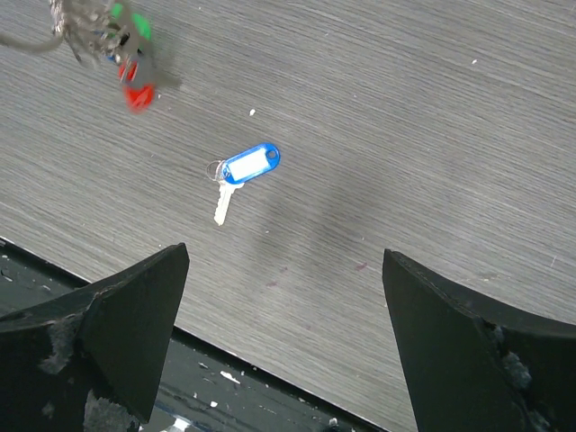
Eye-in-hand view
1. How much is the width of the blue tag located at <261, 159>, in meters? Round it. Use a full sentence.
The span of the blue tag located at <261, 159> from edge to edge is 0.02 m.
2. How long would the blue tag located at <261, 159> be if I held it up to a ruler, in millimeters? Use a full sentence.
The physical length of the blue tag located at <261, 159> comes to roughly 49 mm.
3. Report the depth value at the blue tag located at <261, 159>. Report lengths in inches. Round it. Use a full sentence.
The range from the camera to the blue tag located at <261, 159> is 11 in.
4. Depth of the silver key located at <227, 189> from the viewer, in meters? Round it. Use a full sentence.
The z-distance from the camera to the silver key located at <227, 189> is 0.29 m.
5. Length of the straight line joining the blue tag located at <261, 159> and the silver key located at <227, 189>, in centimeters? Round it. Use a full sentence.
The segment joining the blue tag located at <261, 159> and the silver key located at <227, 189> has a length of 4 cm.
